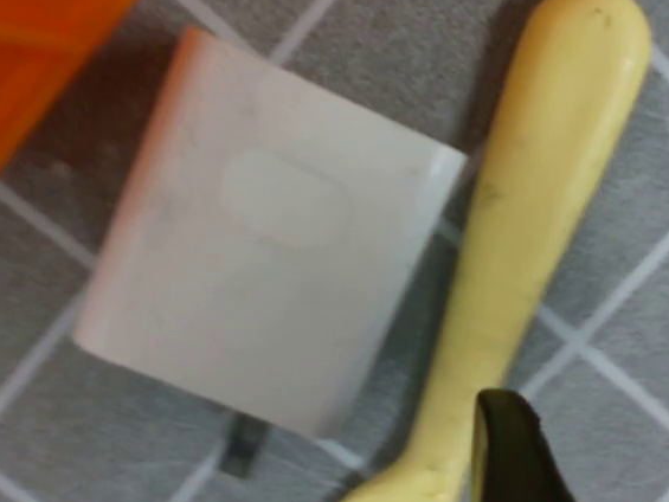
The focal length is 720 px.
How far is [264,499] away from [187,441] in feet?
0.065

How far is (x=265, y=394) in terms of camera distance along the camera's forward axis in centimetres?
11.0

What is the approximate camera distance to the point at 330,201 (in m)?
0.105

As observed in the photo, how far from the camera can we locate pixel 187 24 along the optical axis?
12.5cm

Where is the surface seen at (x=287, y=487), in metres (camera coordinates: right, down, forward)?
(-0.010, 0.048, 0.144)

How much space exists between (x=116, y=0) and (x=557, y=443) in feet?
0.378

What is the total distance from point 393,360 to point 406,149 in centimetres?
5.0

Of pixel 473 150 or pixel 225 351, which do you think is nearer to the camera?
pixel 225 351

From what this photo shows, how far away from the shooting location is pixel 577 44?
0.391 feet

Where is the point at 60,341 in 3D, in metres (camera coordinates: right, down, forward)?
(-0.051, 0.017, 0.136)

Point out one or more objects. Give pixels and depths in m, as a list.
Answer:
- white block [269,266]: 0.106 m

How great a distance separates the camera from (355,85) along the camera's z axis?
0.423 ft

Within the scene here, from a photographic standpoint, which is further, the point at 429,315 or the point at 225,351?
the point at 429,315

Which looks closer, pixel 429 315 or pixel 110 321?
pixel 110 321

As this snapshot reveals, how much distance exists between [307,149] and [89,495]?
0.086 meters

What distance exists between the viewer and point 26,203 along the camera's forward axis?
0.427 feet

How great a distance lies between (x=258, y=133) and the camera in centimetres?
10.3

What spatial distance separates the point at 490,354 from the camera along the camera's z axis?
0.132 metres
